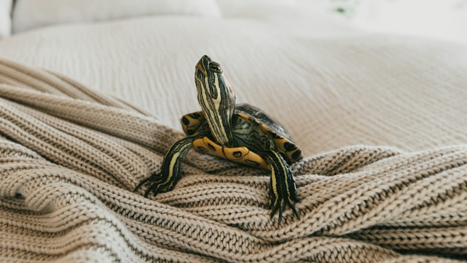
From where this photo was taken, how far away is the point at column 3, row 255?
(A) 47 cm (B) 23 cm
(A)
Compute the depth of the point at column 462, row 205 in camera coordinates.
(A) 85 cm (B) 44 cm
(B)
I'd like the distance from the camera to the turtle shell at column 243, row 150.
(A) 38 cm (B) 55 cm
(B)
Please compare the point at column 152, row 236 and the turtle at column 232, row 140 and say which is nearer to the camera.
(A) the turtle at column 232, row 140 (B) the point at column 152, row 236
(B)
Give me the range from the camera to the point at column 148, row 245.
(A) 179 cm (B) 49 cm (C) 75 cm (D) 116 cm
(B)
